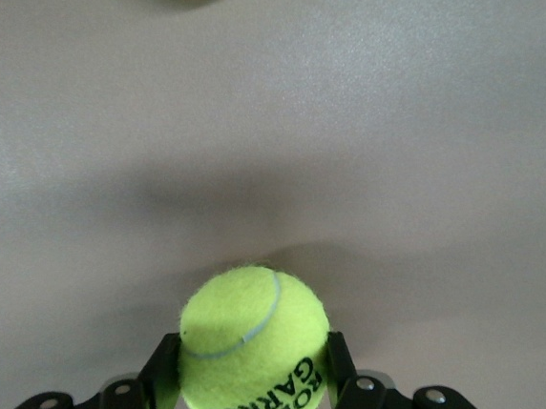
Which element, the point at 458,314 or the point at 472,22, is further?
the point at 458,314

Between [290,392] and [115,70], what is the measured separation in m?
0.149

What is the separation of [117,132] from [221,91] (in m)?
0.051

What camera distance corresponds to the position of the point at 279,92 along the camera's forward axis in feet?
0.531

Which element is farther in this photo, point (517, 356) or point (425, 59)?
point (517, 356)

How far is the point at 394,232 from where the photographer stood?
0.171 metres

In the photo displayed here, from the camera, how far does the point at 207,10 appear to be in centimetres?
15.7

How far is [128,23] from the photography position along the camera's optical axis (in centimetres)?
15.9

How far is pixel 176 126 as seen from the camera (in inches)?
6.55

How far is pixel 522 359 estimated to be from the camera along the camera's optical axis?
0.592ft

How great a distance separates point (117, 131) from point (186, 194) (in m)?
0.041

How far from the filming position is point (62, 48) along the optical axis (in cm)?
16.2

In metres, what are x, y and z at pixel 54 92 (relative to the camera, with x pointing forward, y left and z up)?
(0.166, 0.097, 0.050)

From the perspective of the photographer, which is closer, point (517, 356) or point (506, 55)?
point (506, 55)

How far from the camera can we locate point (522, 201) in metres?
0.166

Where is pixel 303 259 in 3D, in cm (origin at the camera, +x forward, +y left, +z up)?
(17.6, -1.4, -2.6)

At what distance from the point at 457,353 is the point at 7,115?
0.797 ft
